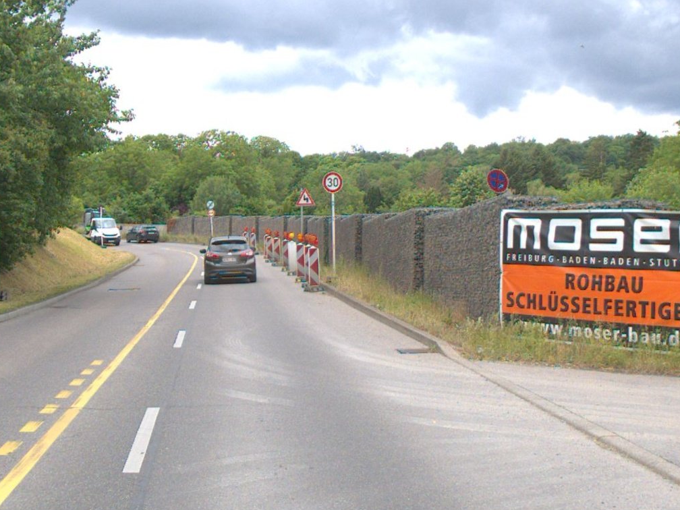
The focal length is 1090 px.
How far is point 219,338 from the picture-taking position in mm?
17691

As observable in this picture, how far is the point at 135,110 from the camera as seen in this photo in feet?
106

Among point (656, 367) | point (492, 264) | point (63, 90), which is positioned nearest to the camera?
point (656, 367)

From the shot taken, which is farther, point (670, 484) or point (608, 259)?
point (608, 259)

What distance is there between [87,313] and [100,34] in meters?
11.0

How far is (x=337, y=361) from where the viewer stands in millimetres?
14152

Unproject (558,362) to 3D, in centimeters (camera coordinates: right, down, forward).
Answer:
(270, 128, 1385)

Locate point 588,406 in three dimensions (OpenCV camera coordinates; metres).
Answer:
(2.28, 1.33, 10.30)

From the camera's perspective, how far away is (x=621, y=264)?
14587 millimetres

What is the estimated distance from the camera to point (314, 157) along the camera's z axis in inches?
1263

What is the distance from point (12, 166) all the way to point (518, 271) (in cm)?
1368

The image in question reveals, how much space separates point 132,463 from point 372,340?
30.9 ft

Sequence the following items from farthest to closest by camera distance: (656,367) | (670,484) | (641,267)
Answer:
(641,267) > (656,367) > (670,484)

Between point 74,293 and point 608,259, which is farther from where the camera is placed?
point 74,293

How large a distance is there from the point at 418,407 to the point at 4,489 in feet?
15.3

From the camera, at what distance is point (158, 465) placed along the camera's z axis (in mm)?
7565

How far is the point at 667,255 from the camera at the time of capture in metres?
14.2

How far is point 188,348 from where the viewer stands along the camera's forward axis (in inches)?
632

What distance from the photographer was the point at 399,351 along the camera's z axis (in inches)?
607

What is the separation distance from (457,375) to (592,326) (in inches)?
111

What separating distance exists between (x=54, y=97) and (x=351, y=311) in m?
10.4

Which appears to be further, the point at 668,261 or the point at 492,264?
the point at 492,264

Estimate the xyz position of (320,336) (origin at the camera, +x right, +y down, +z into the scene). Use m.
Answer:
(-0.32, 1.26, 17.62)
